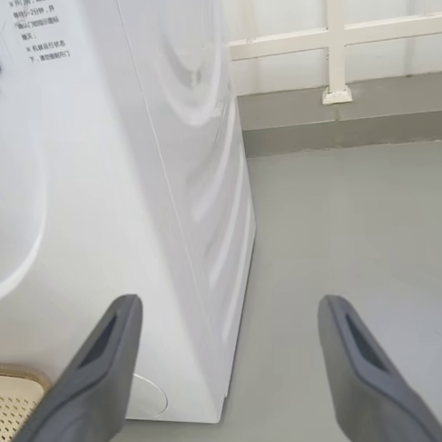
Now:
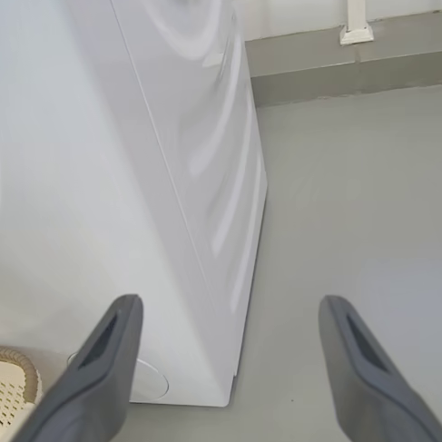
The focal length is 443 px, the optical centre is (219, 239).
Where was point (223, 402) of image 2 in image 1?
[216, 419]
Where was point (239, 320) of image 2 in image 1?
[229, 348]
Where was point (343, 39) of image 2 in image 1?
[325, 99]
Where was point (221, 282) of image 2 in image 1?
[215, 312]
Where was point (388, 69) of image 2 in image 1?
[366, 126]
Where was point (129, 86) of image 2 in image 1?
[151, 154]
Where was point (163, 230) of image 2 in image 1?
[172, 266]
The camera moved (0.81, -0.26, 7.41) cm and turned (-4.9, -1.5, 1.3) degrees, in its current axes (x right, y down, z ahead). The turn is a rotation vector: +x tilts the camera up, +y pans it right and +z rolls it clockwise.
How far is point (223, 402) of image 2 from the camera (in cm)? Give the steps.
Match in image 1: (216, 419)
Lens distortion: small
Corrected for the turn = (216, 419) rotated by (4.9, 1.5, -1.3) degrees = (231, 376)
Parallax in y = 376 - 402 = -26 px
Pixels from centre = 376 - 239 = 137 px
Depth = (focal length * move down - pixels from centre * move ahead) / parallax = (443 * (-0.26) - 137 * 7.41) / (-26) = (-115.18 - 1015.17) / (-26) = -1130.35 / (-26) = 43.5 cm
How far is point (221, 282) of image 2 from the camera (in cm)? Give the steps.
Match in image 1: (215, 312)
Lens distortion: small
Corrected for the turn = (215, 312) rotated by (4.9, 1.5, -1.3) degrees = (228, 273)
Parallax in y = 273 - 282 = -9 px, too small to triangulate
Estimated depth ≈ 43.7 cm
